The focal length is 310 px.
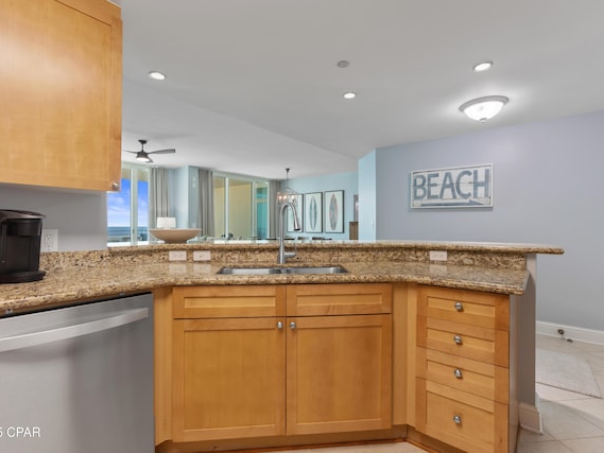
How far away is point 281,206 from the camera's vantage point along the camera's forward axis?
2012 millimetres

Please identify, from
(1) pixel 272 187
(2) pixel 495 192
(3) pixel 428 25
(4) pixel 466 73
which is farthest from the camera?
(1) pixel 272 187

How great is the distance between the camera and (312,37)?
78.1 inches

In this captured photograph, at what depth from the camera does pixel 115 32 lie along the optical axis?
156 centimetres

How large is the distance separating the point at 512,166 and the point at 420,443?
3288mm

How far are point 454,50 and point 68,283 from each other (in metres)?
2.55

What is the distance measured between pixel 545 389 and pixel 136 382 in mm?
2672

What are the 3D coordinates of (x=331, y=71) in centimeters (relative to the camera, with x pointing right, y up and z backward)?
(23, 120, -242)

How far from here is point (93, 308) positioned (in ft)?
3.88

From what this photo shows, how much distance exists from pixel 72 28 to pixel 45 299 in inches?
47.7

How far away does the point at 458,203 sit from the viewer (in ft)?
13.1

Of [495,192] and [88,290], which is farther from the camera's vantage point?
[495,192]

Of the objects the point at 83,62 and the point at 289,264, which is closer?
the point at 83,62

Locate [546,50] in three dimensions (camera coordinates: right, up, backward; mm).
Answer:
(1629, 1177, -2084)

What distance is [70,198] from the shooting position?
1.70m

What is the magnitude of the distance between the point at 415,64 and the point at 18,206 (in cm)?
257

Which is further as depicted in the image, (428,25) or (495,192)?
(495,192)

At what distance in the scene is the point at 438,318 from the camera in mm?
1477

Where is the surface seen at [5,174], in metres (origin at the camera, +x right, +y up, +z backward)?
(-1.18, 0.21, -1.26)

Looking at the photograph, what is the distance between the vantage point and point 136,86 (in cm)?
295

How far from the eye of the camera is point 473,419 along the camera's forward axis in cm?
138

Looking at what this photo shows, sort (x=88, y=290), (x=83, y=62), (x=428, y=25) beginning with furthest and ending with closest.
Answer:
(x=428, y=25) → (x=83, y=62) → (x=88, y=290)

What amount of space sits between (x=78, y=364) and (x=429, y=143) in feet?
14.2
